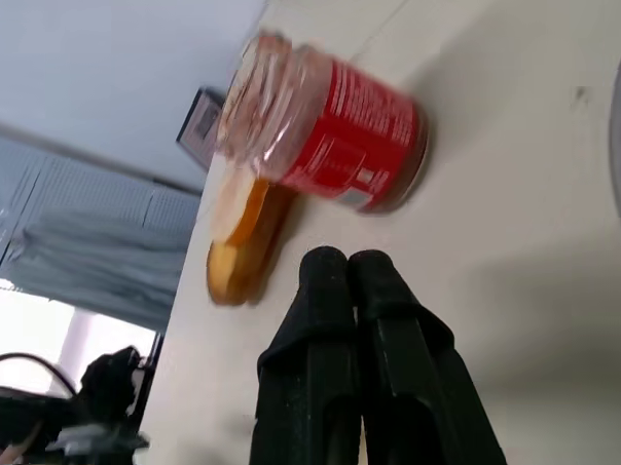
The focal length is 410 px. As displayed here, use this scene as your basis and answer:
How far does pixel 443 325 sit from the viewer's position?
7.3 cm

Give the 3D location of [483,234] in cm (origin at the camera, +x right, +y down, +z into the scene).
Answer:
(5.8, 0.1, 13.7)

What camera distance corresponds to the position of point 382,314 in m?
0.070

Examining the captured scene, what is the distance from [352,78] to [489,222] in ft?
0.263

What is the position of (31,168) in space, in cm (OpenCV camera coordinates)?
(-99.8, -22.8, 141.7)

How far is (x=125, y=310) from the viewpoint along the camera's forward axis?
1419 millimetres

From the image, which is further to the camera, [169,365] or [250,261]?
[169,365]

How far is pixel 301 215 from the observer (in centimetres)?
28.9

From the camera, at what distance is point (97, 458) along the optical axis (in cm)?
25.5

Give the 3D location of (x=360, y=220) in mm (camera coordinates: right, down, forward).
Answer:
(26, -7, 215)

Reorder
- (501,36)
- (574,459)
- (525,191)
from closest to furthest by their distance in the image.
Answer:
(574,459), (525,191), (501,36)

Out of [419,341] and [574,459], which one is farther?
[574,459]

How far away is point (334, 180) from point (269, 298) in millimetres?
149

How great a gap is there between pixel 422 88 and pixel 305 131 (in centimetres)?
7.6

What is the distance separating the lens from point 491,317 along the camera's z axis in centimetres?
12.4

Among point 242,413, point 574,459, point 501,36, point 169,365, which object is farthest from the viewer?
point 169,365

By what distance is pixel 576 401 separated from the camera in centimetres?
9.5

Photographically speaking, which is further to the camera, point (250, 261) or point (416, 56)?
point (250, 261)

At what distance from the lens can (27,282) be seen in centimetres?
130.2

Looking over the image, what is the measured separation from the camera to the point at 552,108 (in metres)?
0.127

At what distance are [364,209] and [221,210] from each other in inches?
6.34
